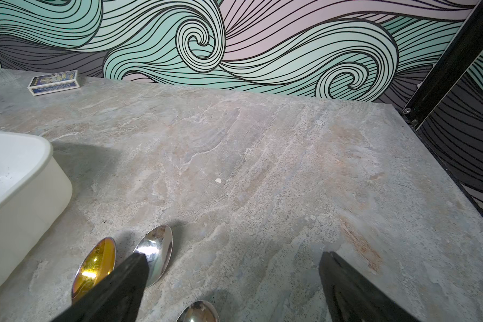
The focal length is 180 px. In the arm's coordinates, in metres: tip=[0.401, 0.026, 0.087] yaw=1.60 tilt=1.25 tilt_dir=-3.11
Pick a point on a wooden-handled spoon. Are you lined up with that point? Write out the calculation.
Wooden-handled spoon: at (199, 311)
Where the gripper would land if lowered vertically: (228, 296)
Offset right in the picture ≈ -0.023 m
Offset up in the picture ≈ -0.010 m
Picture right, in the arm's axes = (cos(yaw), sin(yaw)) = (cos(1.60), sin(1.60)) = (-0.029, 1.000)
Picture up, in the arm's axes = (-sin(yaw), cos(yaw)) = (-1.000, -0.029)
Move = offset right × picture right + offset up × picture up = -0.023 × (-0.029, 1.000) + (-0.010) × (-1.000, -0.029) = (0.011, -0.023) m
Target = tip + move = (0.401, 0.026) + (0.011, -0.023) = (0.412, 0.003) m
Distance to move = √(0.011² + (-0.023)²) = 0.025 m
Lined up (within 0.02 m)? 0.025 ≥ 0.02, so no
